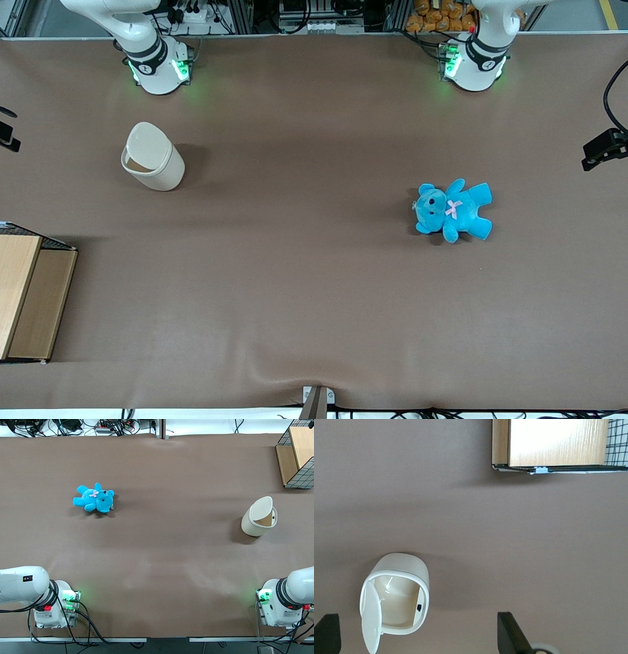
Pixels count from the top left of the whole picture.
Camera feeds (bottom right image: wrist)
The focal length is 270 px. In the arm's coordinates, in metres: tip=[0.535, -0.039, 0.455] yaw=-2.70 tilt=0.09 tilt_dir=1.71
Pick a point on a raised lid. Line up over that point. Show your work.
Raised lid: at (371, 618)
Spot straight below the gripper: (440, 500)
Error right in the picture ≈ -0.122 m
Error up in the picture ≈ -0.187 m
Picture right, in the arm's axes = (cos(yaw), sin(yaw)) = (cos(-2.70), sin(-2.70)) = (-0.904, -0.427)
Picture up, in the arm's axes = (-sin(yaw), cos(yaw)) = (0.427, -0.904)
Move = error right × picture right + error up × picture up = -0.122 × (-0.904, -0.427) + (-0.187) × (0.427, -0.904) = (0.030, 0.221) m
Target = tip + move = (0.535, -0.039) + (0.030, 0.221) = (0.565, 0.182) m
Distance to move = √(0.030² + 0.221²) = 0.223 m
Lined up before the move (within 0.02 m)? 0.223 ≥ 0.02, so no
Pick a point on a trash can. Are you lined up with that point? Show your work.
Trash can: at (404, 570)
Spot straight below the gripper: (440, 500)
Error right in the picture ≈ -0.068 m
Error up in the picture ≈ -0.119 m
Picture right, in the arm's axes = (cos(yaw), sin(yaw)) = (cos(-2.70), sin(-2.70)) = (-0.904, -0.427)
Picture up, in the arm's axes = (-sin(yaw), cos(yaw)) = (0.427, -0.904)
Move = error right × picture right + error up × picture up = -0.068 × (-0.904, -0.427) + (-0.119) × (0.427, -0.904) = (0.011, 0.137) m
Target = tip + move = (0.535, -0.039) + (0.011, 0.137) = (0.546, 0.098) m
Distance to move = √(0.011² + 0.137²) = 0.137 m
Lined up (within 0.02 m)? 0.137 ≥ 0.02, so no
